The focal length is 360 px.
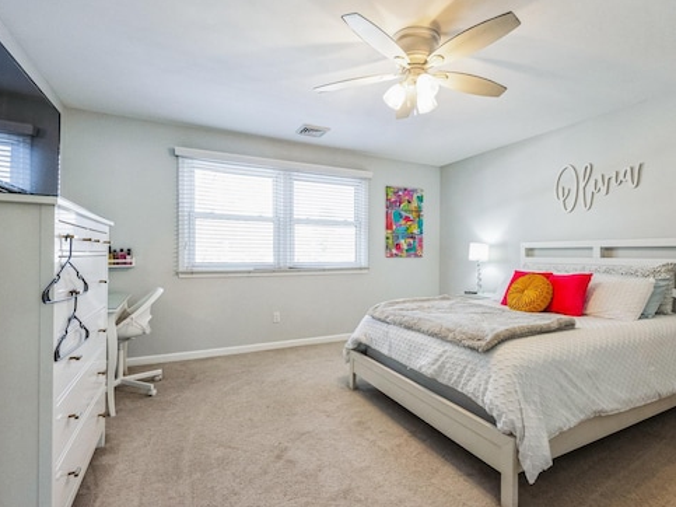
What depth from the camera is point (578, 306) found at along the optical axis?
255cm

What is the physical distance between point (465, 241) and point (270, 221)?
99.5 inches

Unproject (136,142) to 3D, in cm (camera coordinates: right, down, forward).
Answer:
(-193, -109, 374)

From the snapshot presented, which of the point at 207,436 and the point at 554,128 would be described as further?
the point at 554,128

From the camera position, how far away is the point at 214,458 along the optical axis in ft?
6.74

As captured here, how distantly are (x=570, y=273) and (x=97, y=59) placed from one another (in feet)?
12.7

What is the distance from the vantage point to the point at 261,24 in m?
2.10

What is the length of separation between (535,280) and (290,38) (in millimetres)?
2480

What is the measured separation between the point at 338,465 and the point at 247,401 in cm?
111

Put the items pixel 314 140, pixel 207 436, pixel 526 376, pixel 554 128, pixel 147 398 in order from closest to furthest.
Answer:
pixel 526 376, pixel 207 436, pixel 147 398, pixel 554 128, pixel 314 140

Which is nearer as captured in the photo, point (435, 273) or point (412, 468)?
point (412, 468)

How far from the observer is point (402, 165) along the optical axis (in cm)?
494

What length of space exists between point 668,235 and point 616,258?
0.42 metres

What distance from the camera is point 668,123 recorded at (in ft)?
8.54

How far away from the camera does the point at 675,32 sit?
1.89m

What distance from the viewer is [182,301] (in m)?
3.87

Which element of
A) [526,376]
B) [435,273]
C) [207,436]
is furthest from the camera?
[435,273]

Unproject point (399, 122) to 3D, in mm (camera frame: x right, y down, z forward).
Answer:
(626, -1298, 3523)

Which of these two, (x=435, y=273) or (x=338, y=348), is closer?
(x=338, y=348)

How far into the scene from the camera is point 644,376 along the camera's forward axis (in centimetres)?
193

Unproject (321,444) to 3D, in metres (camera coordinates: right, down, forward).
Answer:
(-0.08, 1.09, 2.14)

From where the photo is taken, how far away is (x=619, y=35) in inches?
76.5

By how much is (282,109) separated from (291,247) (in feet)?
5.19
